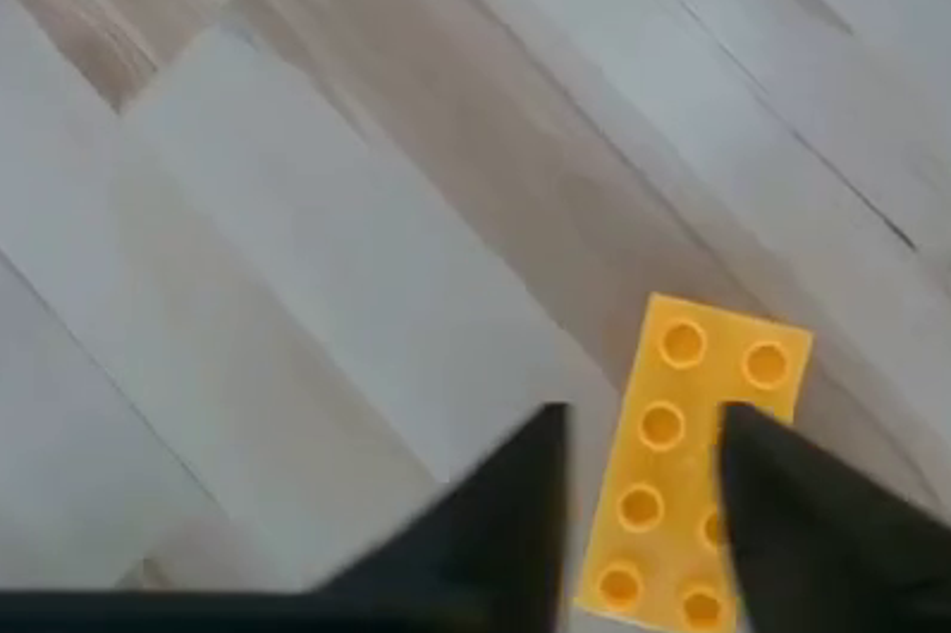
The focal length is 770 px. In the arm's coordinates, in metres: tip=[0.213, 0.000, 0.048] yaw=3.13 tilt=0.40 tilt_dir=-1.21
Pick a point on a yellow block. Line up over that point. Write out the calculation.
Yellow block: at (720, 357)
Going straight down, the gripper lands at: (659, 403)
Offset right in the image ≈ 0.012 m
Offset up in the image ≈ 0.009 m
Image right, in the arm's axes = (cos(yaw), sin(yaw)) = (cos(3.13), sin(3.13)) = (-1.000, 0.012)
Image up, in the arm's axes = (-sin(yaw), cos(yaw)) = (-0.012, -1.000)
Move = offset right × image right + offset up × image up = 0.012 × (-1.000, 0.012) + 0.009 × (-0.012, -1.000) = (-0.012, -0.009) m
Target = tip + move = (0.213, 0.000) + (-0.012, -0.009) = (0.201, -0.009) m
Distance to move = √((-0.012)² + (-0.009)²) = 0.015 m
Lined up already (within 0.02 m)? 0.015 < 0.02, so yes
